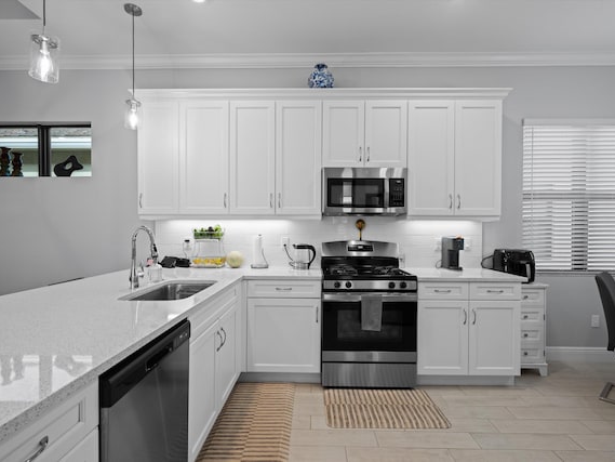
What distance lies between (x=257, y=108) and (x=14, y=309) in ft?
7.98

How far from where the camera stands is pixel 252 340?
3209 millimetres

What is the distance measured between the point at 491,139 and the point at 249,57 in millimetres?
2380

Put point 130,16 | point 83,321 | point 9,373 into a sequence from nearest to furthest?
point 9,373 < point 83,321 < point 130,16

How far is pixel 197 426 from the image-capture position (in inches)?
78.8

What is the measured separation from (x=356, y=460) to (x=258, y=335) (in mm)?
1294

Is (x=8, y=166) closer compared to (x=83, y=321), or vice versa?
(x=83, y=321)

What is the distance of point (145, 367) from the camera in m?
1.37

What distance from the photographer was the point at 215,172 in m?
3.50

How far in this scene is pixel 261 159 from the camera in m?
3.49

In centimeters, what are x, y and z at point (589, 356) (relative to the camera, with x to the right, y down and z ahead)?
(276, 122, 379)

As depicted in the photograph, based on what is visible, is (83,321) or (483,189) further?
(483,189)

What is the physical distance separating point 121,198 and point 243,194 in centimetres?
131

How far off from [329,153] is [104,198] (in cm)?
226

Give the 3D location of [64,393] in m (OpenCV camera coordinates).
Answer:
(-0.58, 0.39, 0.93)

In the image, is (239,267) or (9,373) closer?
(9,373)

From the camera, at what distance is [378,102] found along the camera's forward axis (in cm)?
345

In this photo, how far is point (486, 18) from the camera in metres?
3.10

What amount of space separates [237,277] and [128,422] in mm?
1771

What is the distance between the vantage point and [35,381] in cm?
95

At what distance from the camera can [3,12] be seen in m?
3.09

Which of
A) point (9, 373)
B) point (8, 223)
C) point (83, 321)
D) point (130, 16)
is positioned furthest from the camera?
point (8, 223)

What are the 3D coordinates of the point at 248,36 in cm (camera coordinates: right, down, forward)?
(-52, -170, 341)
